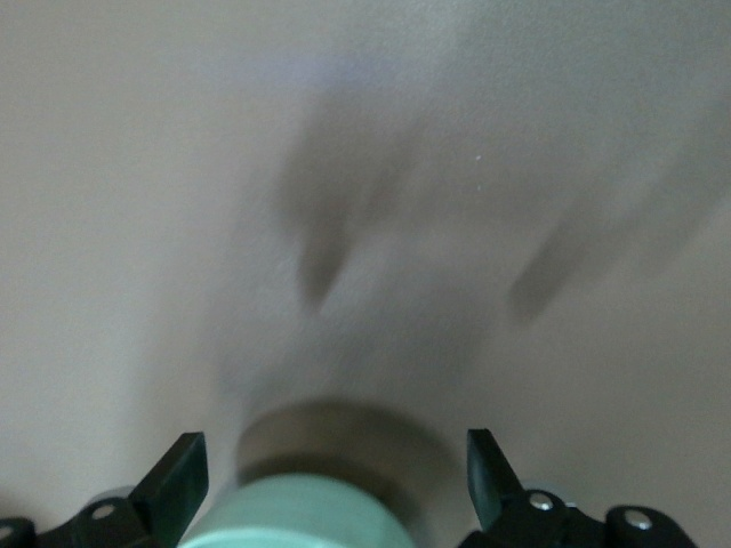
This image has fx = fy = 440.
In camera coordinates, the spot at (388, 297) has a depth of 193 millimeters.
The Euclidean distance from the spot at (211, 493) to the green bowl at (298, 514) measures 90 millimeters.
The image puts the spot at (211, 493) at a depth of 256 millimeters.
